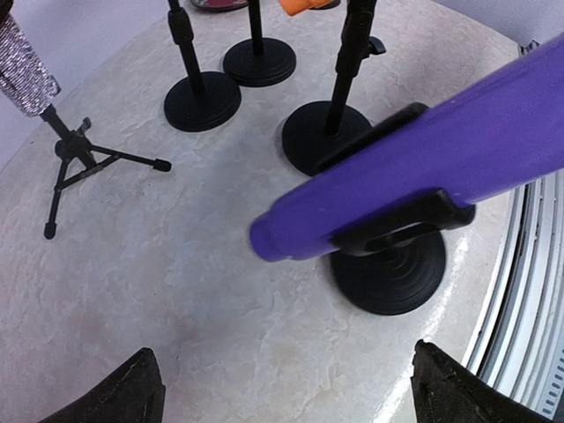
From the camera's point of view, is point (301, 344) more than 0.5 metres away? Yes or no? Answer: no
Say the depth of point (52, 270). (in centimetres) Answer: 30.7 centimetres
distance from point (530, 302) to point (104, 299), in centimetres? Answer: 48.8 centimetres
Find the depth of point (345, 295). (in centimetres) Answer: 28.8 centimetres
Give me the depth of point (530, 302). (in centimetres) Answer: 27.7 centimetres
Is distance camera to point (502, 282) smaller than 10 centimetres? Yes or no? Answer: no
